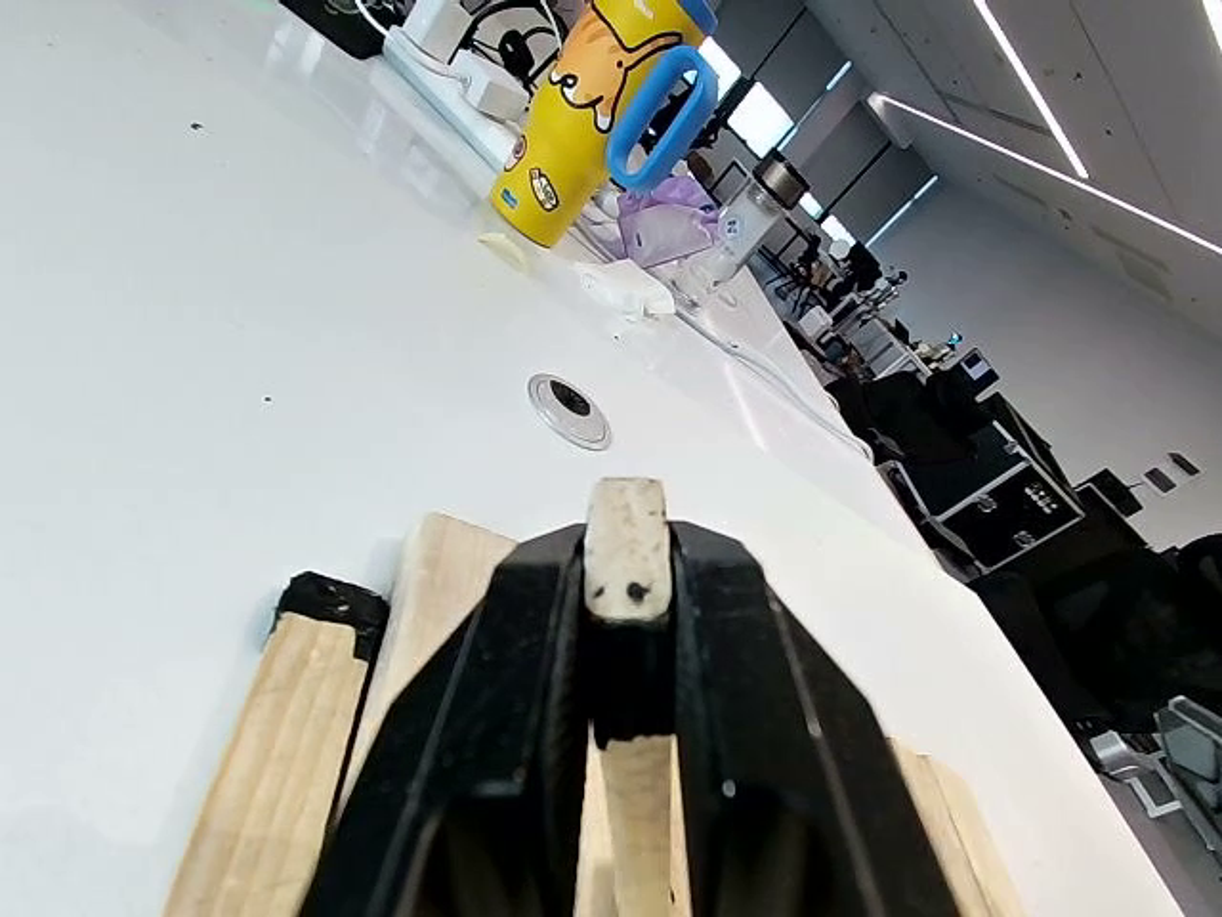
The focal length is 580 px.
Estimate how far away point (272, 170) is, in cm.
29.2
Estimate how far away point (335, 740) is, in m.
0.13
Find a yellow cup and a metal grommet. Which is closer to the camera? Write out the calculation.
Yellow cup: at (617, 42), depth ≈ 41.8 cm
Metal grommet: at (562, 405), depth ≈ 33.2 cm
Compare the depths: 33.2 < 41.8
Closer to the camera: metal grommet
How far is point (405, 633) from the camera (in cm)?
15.6
